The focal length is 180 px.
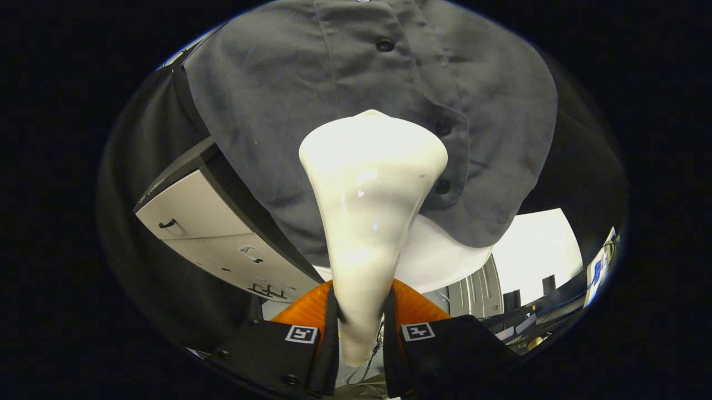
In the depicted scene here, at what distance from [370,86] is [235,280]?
813 mm

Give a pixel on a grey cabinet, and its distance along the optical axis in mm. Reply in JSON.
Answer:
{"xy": [206, 223], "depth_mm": 229}

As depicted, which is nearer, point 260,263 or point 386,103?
point 386,103

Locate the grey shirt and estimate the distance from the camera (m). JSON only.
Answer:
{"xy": [311, 95], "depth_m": 0.125}

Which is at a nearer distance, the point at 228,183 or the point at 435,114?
the point at 435,114

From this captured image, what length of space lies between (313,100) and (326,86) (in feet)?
0.060

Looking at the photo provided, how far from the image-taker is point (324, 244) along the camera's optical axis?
9.53 inches

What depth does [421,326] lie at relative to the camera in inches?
2.48

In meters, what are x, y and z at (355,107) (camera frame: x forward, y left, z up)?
(0.133, 0.004, 0.097)

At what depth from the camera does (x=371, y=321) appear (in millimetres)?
101

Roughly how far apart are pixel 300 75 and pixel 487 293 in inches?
29.42

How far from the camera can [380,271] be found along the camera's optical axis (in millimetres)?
107

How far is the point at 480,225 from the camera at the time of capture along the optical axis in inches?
8.18

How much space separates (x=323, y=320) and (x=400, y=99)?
0.609ft

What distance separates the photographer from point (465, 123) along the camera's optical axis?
0.123 meters

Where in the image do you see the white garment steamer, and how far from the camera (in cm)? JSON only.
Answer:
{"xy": [366, 223], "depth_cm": 11.1}

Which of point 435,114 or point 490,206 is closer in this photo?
point 435,114

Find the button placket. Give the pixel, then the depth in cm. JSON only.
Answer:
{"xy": [439, 129], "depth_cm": 13.5}

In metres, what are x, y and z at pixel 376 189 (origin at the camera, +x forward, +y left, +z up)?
(0.111, -0.010, 0.012)

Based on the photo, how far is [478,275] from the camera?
0.531 meters

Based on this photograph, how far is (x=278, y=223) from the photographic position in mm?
212
